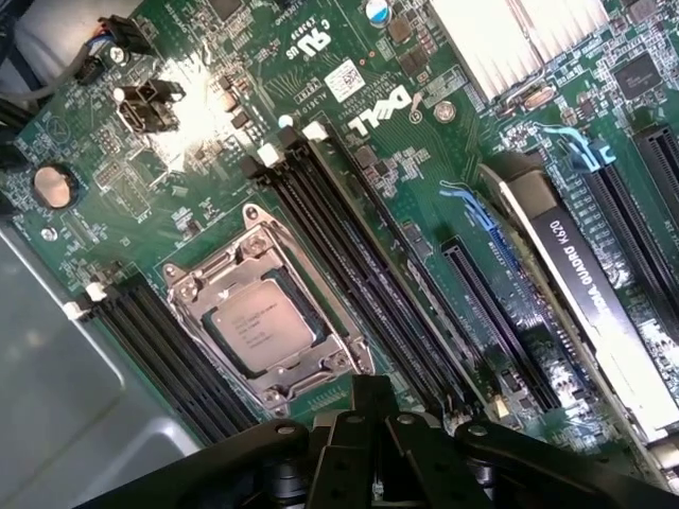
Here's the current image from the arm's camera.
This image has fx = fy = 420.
Out of the socket located at <267, 323> and the point at <629, 122>, closest to the camera is the point at <629, 122>.
From the lens, the green board located at <319, 95> is about 7 inches away.
The distance from the camera to the point at <649, 424> comes out to 5 inches.
The point at <532, 44> has a depth from the camera of 6 inches.
The point at <651, 458> is at a depth of 5 inches.
The distance between the lens and the point at <561, 120> is 6 inches.
The range from the camera to the point at <31, 218> is 9 inches.
The estimated depth of the point at <259, 340> from the camera is 8 inches.
